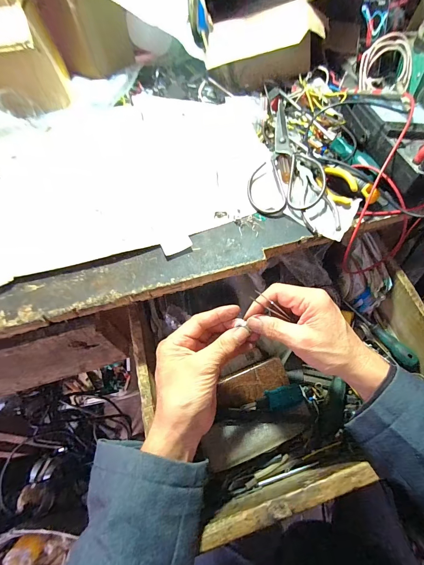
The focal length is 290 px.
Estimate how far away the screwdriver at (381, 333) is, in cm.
45.1
